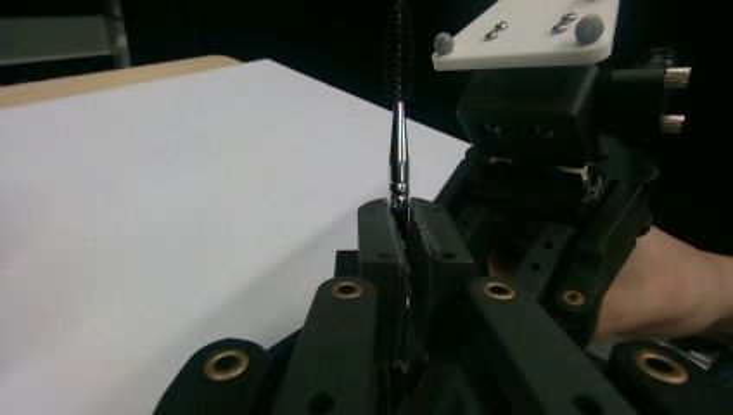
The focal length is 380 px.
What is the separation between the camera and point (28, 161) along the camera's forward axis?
0.962 ft

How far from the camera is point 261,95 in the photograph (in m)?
0.48

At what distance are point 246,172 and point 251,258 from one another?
0.11 meters

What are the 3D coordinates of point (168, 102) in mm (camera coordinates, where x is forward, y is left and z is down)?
(415, 220, -117)

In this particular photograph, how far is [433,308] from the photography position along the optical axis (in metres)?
0.08

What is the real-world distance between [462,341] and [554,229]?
0.08 m

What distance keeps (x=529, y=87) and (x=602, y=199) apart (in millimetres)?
49

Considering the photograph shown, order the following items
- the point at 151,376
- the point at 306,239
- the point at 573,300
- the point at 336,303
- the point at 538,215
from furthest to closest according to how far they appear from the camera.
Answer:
the point at 306,239 > the point at 151,376 > the point at 538,215 > the point at 573,300 > the point at 336,303

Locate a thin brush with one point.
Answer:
(398,156)

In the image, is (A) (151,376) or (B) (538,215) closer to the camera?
(B) (538,215)

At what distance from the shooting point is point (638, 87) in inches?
5.29

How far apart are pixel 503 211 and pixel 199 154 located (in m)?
0.29

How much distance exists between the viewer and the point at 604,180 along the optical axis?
0.14 m

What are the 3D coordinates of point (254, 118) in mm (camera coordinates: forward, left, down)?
(426, 127, -102)

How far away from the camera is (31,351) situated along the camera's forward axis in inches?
7.29

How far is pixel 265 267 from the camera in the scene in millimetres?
259

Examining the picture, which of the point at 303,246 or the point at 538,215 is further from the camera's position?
the point at 303,246

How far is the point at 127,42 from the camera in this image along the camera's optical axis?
155.9cm
